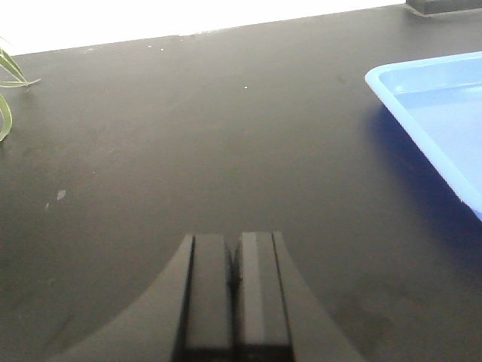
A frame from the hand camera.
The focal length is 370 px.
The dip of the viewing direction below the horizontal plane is 39°.
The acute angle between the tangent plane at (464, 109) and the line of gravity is 89°.
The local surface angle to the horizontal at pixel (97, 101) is 0°.
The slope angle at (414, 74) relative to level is 73°.
